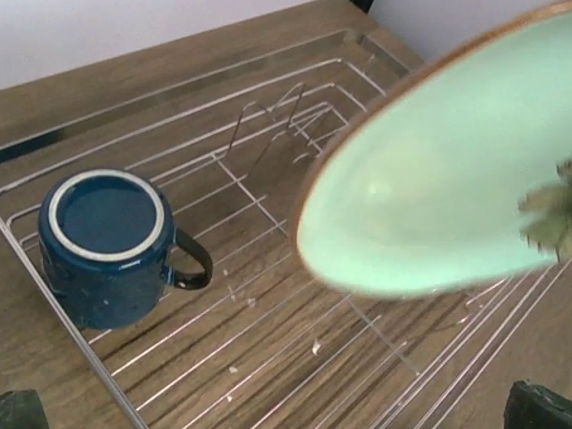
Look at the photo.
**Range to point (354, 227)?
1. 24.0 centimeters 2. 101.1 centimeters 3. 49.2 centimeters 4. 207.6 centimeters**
1

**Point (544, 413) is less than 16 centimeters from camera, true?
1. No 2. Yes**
2

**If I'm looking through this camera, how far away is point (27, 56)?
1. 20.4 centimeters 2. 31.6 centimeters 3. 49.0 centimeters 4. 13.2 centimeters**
3

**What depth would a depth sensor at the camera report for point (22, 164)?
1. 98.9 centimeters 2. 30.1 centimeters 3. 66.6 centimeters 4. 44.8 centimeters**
4

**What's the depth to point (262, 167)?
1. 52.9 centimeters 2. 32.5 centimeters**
1

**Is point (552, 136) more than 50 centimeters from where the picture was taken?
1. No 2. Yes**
1

